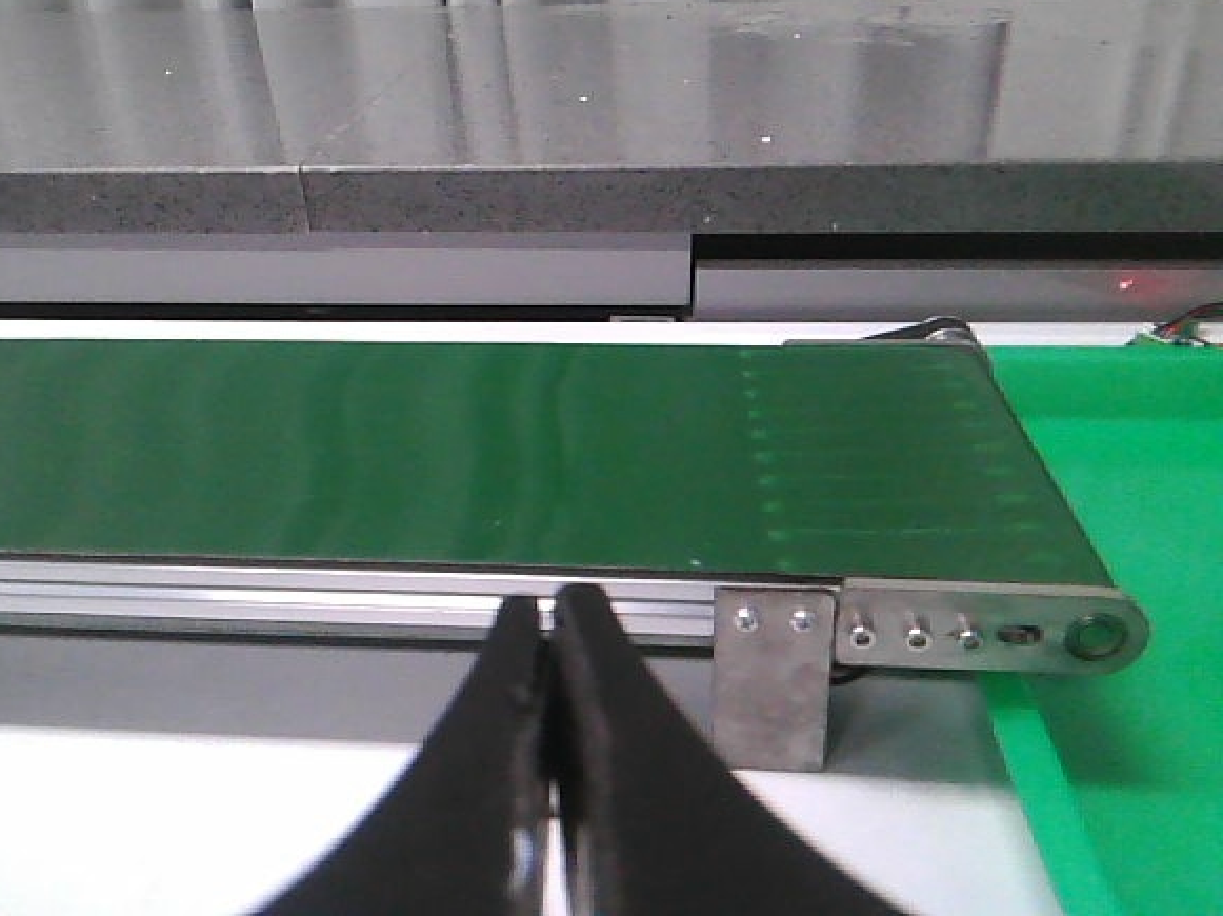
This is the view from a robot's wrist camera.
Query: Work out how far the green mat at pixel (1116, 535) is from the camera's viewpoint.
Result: approx. 41.6 cm
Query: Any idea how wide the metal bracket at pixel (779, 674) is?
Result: approx. 3.3 cm
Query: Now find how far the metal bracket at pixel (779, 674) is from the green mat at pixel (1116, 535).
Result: approx. 19.5 cm
